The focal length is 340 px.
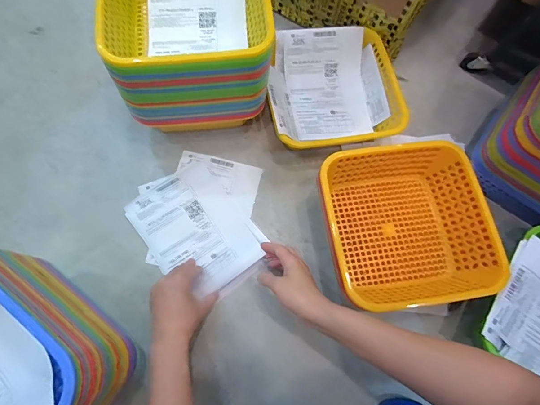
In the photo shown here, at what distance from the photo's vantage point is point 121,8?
47.0cm

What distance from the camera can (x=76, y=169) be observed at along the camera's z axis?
58.6 cm

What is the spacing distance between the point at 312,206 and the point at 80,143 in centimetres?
43.7

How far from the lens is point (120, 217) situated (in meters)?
0.562

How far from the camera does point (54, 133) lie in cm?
59.8

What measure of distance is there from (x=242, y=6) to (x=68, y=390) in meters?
0.519

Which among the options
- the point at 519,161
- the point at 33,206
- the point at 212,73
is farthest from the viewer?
the point at 33,206

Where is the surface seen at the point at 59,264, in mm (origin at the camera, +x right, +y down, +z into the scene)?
(-339, 99, 532)

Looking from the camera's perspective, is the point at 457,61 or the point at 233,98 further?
the point at 457,61

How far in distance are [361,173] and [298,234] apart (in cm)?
14.4

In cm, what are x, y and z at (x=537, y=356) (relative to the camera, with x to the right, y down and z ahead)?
(35.8, 20.6, 49.9)

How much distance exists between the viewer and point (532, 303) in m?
0.506

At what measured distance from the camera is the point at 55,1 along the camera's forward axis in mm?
683

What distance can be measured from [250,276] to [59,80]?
52.3 centimetres

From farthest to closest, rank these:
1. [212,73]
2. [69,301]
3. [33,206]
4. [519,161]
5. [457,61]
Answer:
1. [457,61]
2. [33,206]
3. [519,161]
4. [212,73]
5. [69,301]

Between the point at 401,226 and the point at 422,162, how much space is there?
0.107 meters

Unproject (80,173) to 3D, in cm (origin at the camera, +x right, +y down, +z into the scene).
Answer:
(-34.0, -5.2, 58.4)

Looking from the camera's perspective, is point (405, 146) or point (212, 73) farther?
point (405, 146)

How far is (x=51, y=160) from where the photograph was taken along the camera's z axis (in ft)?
1.925

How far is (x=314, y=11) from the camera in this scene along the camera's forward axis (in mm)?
656

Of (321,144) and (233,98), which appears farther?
(321,144)

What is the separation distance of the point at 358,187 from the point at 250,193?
0.182 meters

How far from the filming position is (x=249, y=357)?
0.529 m
